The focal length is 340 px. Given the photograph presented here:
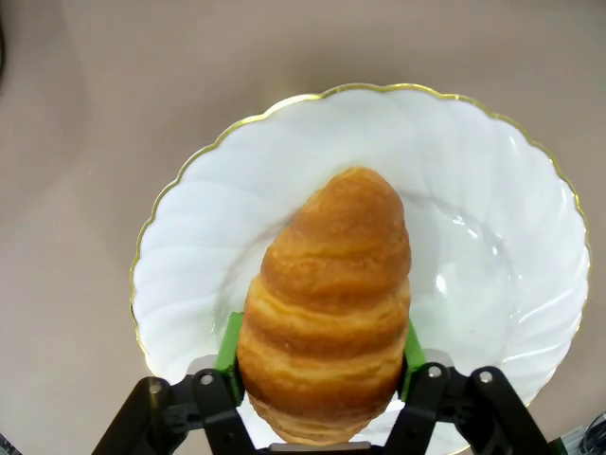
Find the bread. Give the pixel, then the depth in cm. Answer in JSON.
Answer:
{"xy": [327, 303], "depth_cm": 10.0}

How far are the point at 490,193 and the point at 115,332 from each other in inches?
7.82

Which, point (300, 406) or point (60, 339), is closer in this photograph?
point (300, 406)

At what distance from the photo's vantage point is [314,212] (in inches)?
4.08

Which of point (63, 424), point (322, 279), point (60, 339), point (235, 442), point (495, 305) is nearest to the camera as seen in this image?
point (235, 442)

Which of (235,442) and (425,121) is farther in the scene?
(425,121)

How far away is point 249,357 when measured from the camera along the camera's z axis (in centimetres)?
11.0

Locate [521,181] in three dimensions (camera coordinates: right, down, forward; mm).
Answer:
(80, -20, 107)

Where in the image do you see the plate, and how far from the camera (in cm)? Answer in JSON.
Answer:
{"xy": [492, 257], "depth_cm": 12.3}

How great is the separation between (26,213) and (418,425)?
20.7 centimetres

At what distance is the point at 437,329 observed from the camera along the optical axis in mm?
140

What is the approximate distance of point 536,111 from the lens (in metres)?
0.11

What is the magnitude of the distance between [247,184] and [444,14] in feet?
0.32

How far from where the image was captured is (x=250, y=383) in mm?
112

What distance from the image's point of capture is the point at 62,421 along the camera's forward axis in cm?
23.3

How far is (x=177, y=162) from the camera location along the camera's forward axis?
5.08 inches

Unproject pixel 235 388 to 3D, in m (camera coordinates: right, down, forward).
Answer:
(-0.023, 0.053, 0.108)

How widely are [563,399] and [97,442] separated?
395mm

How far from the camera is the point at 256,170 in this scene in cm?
11.5
